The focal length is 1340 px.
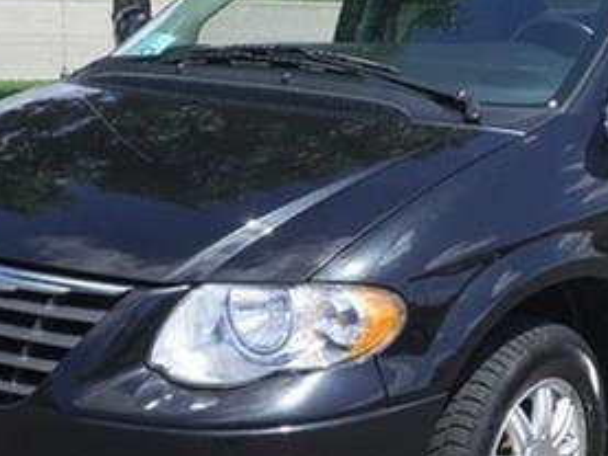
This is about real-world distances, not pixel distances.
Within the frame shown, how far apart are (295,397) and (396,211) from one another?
511 mm

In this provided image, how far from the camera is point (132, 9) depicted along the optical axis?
524cm

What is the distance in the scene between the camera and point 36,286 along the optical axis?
3.02 m

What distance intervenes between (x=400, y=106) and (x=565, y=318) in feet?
2.40

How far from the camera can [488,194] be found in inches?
127

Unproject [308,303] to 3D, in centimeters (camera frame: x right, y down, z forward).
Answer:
(1, 16, 289)

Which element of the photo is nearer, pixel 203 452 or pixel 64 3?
pixel 203 452

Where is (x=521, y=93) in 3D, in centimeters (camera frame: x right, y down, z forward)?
(59, -37, 363)

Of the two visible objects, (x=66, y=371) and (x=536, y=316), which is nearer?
(x=66, y=371)

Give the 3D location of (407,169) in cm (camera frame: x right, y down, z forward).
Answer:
(25, -14, 321)

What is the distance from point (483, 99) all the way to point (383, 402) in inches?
42.6

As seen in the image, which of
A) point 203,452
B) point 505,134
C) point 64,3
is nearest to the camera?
point 203,452

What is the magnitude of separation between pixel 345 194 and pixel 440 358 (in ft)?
1.45

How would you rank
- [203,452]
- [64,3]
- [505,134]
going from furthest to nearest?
[64,3] → [505,134] → [203,452]

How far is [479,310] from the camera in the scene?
3.08 meters

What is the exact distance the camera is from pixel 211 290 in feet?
9.51

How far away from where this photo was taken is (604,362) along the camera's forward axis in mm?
3718

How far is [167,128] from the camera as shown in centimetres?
362

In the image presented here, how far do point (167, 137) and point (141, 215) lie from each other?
48 cm

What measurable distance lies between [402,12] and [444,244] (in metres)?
1.36

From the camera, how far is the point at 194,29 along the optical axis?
456cm

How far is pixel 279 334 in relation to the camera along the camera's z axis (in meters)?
2.89
